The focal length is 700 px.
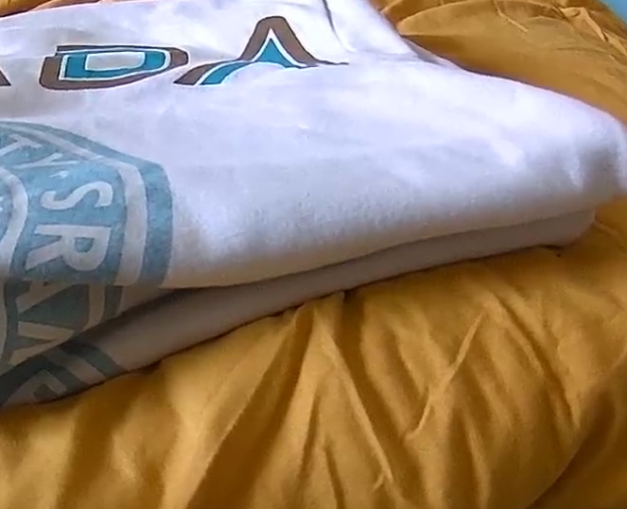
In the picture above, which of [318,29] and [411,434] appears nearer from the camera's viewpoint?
[411,434]

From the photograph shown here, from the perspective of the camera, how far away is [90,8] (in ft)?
1.336

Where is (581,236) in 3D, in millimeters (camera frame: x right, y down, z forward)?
(98, -10, 246)

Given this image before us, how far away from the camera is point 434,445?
182 mm

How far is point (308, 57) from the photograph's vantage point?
339 mm

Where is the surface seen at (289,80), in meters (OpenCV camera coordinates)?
(-0.007, -0.071, 0.286)

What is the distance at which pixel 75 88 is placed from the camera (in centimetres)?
29.4

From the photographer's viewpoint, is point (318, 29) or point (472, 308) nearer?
point (472, 308)

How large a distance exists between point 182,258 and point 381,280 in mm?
66

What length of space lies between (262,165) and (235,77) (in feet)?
0.343

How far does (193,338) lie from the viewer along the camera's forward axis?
21.0cm

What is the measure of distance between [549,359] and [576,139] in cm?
7.0

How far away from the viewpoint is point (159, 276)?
7.29 inches

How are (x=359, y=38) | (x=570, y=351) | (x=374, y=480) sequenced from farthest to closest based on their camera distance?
(x=359, y=38) > (x=570, y=351) > (x=374, y=480)

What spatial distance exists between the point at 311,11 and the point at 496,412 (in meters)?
0.242

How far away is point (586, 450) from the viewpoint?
202 millimetres

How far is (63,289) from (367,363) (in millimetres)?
88

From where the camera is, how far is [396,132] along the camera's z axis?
23.7 centimetres

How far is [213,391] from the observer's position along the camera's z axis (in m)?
0.189

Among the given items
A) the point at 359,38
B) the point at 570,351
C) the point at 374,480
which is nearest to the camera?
the point at 374,480

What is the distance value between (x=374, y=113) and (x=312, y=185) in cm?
6.2

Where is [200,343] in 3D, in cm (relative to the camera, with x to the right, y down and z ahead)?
(-3.4, 2.7, 21.3)
